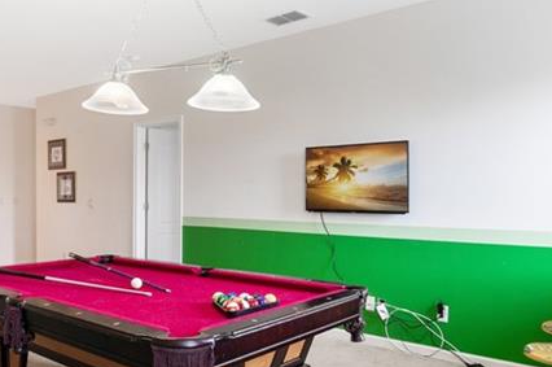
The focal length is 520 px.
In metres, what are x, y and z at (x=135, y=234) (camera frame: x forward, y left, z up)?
(6.09, 1.66, -0.59)

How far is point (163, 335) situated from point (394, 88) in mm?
3056

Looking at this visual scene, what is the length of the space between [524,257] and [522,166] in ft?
2.01

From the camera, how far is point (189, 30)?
4746 mm

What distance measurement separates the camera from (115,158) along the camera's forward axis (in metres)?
6.36

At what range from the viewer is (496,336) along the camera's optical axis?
366 centimetres

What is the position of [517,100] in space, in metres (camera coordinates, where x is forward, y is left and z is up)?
(3.60, -1.63, 0.56)

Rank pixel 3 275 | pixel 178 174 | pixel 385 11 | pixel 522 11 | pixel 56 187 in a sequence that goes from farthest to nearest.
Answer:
pixel 56 187
pixel 178 174
pixel 385 11
pixel 522 11
pixel 3 275

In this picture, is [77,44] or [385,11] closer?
[385,11]

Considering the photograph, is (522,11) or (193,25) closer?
(522,11)

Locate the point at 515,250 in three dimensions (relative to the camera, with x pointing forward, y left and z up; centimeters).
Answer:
(361, -162, -46)

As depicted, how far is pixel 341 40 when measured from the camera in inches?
178

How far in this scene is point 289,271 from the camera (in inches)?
189

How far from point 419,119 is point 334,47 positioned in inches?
40.7

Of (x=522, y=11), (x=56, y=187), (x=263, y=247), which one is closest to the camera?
(x=522, y=11)

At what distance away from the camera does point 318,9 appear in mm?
4218

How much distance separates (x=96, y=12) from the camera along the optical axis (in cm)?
421

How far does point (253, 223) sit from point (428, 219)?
1.74 metres

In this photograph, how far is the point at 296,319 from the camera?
2.10 meters

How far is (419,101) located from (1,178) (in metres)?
6.68

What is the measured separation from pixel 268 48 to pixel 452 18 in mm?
1760

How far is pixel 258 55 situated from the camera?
16.7 ft

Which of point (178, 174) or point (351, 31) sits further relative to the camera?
point (178, 174)
